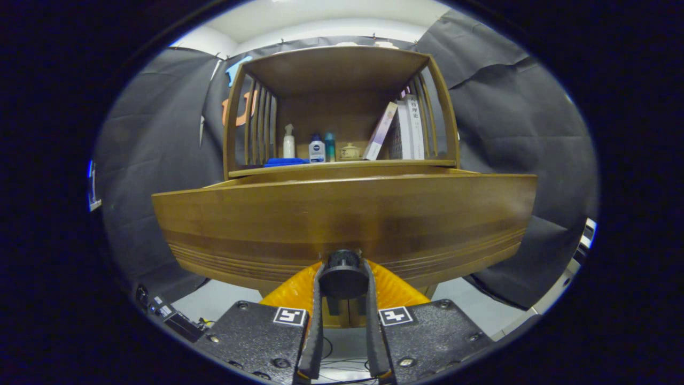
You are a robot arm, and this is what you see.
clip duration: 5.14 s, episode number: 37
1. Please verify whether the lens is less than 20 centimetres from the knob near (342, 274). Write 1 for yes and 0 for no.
1
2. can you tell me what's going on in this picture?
a two-fingered gripper is right up against the front of a wooden cabinet, with bottles, a small pot and some upright books or boxes on the shelf above and black sheeting hanging around it.
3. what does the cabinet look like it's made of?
it looks like it's made of brown wood.
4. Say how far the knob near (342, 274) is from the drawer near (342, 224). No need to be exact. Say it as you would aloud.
five centimetres
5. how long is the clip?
the clip is 5.14 s long.
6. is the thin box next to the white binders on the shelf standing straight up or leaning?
it's leaning over at an angle.
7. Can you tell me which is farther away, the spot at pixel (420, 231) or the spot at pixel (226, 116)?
the spot at pixel (226, 116)
